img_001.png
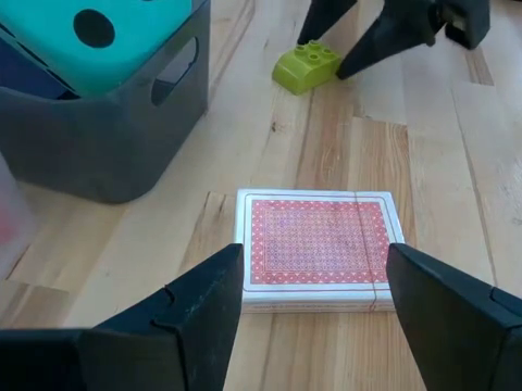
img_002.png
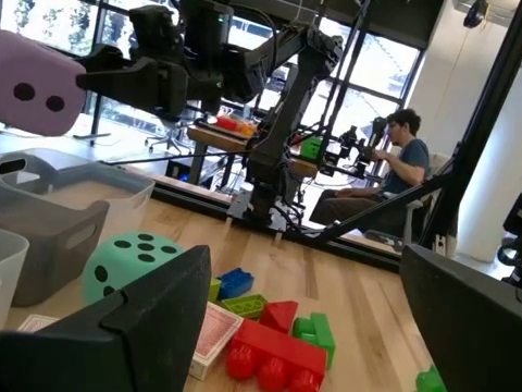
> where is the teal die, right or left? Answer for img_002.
left
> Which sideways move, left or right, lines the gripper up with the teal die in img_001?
left
